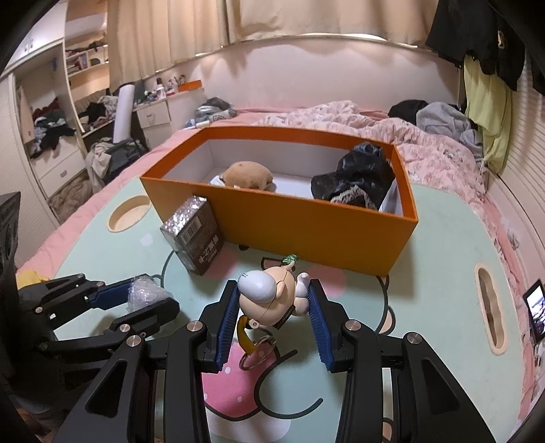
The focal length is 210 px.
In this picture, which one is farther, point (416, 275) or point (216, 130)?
point (216, 130)

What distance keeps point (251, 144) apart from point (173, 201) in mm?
125

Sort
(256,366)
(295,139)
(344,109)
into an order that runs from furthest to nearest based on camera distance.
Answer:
(344,109)
(295,139)
(256,366)

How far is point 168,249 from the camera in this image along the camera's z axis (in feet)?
0.634

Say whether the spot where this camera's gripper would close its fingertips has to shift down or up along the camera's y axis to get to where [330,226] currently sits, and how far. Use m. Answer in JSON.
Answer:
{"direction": "up", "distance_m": 0.040}

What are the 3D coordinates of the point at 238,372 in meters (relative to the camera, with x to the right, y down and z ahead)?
(-0.022, 0.092, 0.115)

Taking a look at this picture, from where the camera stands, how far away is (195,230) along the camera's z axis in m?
0.149

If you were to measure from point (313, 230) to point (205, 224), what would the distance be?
3.25 inches

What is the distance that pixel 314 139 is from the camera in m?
0.214

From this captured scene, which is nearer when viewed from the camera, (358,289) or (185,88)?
(358,289)

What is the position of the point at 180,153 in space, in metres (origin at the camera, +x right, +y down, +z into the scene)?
(-0.108, -0.092, 0.219)

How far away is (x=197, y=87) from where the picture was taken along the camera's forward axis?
4.044ft

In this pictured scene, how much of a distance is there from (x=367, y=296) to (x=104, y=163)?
182.0cm

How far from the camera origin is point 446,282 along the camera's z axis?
0.142 metres

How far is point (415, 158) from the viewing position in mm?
620

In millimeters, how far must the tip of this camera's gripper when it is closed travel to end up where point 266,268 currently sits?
44

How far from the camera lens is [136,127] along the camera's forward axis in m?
1.287

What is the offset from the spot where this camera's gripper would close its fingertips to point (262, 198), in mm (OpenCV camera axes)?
(-7, -58, 6)

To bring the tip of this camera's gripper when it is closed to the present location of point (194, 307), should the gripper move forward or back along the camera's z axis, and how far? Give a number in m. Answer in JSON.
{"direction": "forward", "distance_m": 0.020}

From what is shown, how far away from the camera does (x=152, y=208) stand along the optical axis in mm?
245

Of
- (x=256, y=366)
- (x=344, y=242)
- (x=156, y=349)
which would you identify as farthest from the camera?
(x=344, y=242)

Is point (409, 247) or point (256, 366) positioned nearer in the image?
point (256, 366)

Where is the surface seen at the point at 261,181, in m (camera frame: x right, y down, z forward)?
(-0.011, -0.054, 0.222)

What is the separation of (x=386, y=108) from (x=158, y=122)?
1.537 m

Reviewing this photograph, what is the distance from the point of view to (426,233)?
0.186 meters

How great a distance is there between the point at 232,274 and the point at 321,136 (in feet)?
0.556

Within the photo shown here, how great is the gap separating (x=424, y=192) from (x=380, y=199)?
5.89 inches
